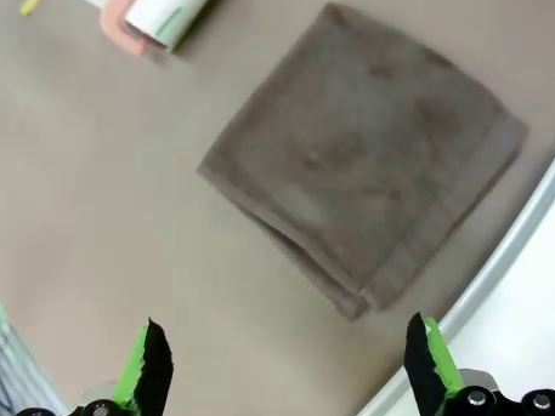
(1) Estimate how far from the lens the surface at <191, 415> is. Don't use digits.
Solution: fourteen inches
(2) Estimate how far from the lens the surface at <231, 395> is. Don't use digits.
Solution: thirteen inches
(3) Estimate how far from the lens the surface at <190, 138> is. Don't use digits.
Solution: fifteen inches
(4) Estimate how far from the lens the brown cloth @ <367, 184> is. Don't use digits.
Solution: eleven inches
